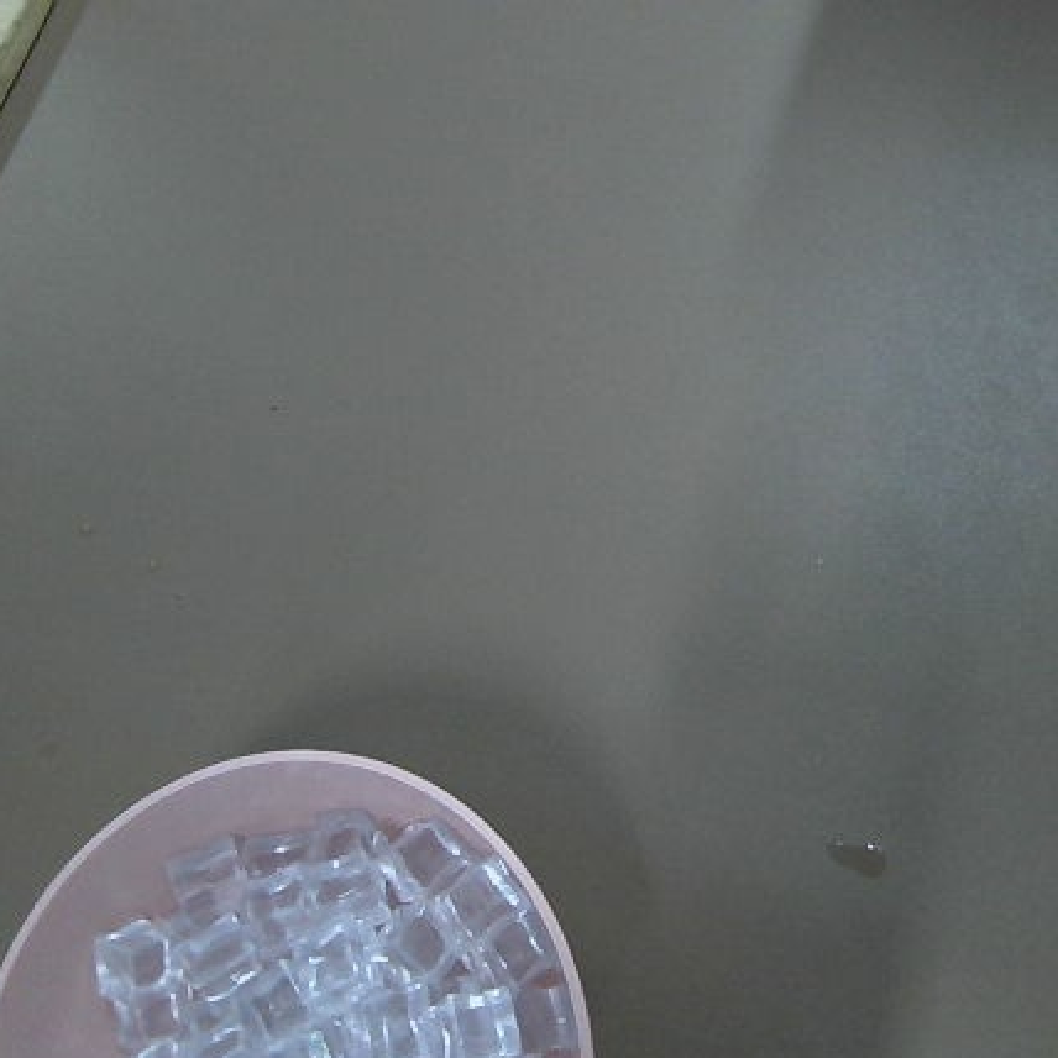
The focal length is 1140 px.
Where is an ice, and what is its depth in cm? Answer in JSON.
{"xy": [134, 952], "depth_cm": 39.8}
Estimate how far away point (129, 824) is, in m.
0.377
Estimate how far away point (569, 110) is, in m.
0.547
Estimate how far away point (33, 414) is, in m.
0.551
